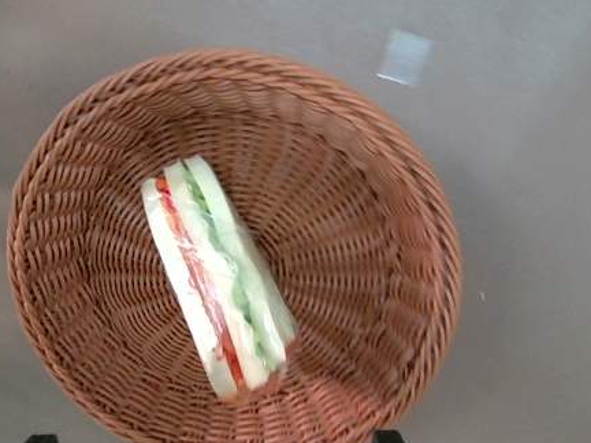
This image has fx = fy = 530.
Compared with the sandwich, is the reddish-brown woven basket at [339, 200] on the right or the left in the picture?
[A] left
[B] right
[B] right

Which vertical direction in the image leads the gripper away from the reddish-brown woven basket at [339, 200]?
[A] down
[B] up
[A] down

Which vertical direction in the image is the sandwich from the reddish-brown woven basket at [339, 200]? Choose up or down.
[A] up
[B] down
[B] down

